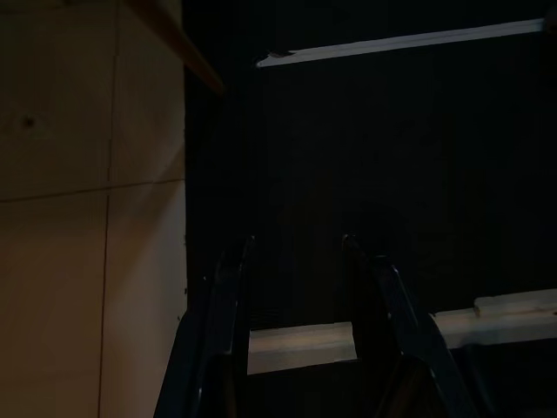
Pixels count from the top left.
### Find the distance between the spot at pixel (244, 265) and the camera. In meters, please. Digits only.
0.085

### What's the distance from my viewpoint to the spot at pixel (18, 124) (meters)? Digits only.
0.737

### Which is at less depth: the spot at pixel (484, 340) or the spot at pixel (11, 116)?
spot at pixel (484, 340)

